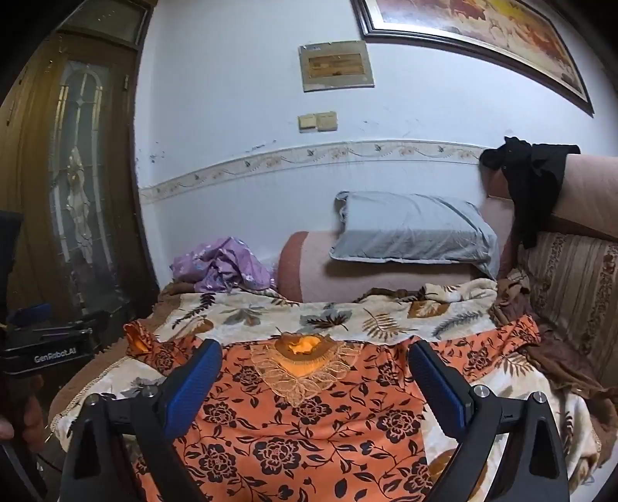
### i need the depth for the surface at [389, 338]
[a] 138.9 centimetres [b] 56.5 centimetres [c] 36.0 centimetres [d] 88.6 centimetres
[b]

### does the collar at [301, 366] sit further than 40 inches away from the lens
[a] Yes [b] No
[b]

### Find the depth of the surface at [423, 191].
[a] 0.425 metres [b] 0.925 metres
[b]

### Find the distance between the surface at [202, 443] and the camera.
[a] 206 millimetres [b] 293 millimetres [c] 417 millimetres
[b]

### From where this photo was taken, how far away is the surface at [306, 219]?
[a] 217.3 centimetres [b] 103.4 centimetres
[b]

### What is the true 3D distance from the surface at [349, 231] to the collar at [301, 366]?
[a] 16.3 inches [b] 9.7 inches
[a]

